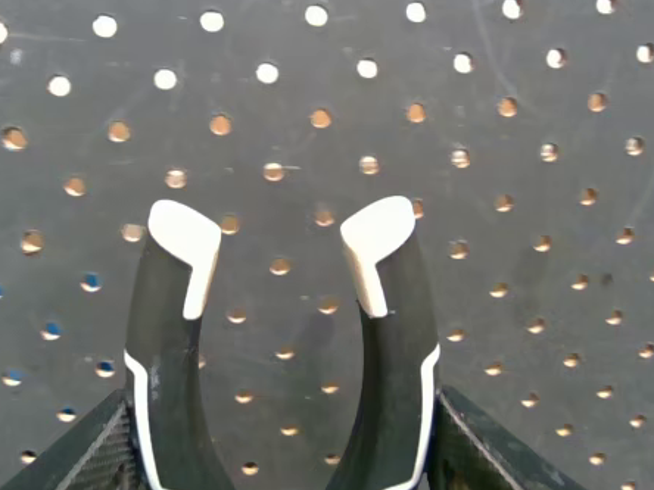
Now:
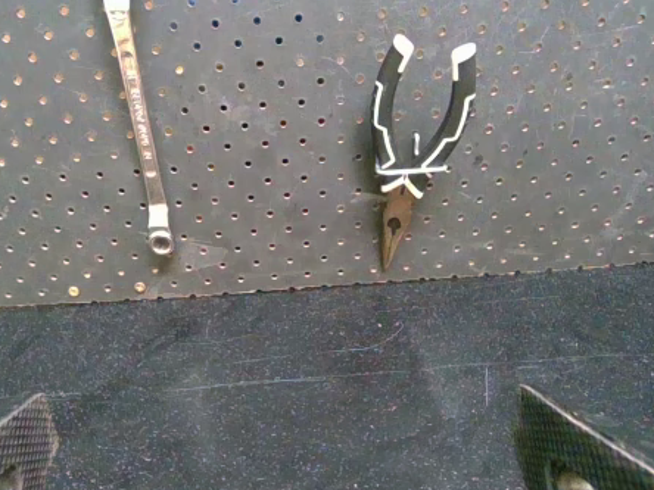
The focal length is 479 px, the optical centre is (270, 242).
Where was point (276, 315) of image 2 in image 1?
out of view
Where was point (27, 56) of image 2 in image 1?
out of view
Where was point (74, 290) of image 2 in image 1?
out of view
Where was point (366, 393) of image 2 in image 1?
out of view
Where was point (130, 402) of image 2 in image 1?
out of view
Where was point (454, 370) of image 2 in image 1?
out of view
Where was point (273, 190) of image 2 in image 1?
out of view
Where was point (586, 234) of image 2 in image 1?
out of view
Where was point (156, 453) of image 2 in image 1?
out of view
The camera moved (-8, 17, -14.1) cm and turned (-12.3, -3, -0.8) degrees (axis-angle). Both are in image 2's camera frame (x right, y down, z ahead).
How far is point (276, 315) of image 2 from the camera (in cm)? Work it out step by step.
Same point in image 1: out of view, so can't triangulate
Estimated depth ≈ 35.2 cm
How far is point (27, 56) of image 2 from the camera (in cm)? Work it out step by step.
Same point in image 1: out of view, so can't triangulate
Estimated depth ≈ 29.8 cm
